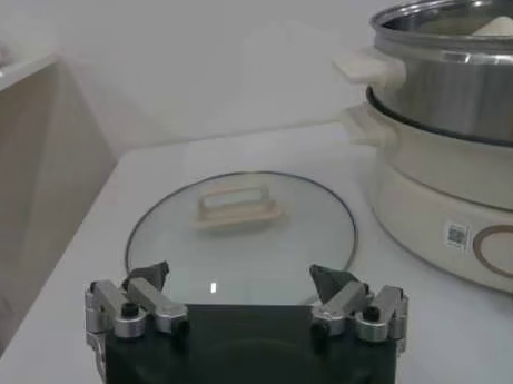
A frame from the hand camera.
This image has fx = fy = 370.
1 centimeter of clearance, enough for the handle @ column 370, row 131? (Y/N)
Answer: N
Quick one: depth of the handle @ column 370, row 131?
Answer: It's roughly 345 millimeters from the lens.
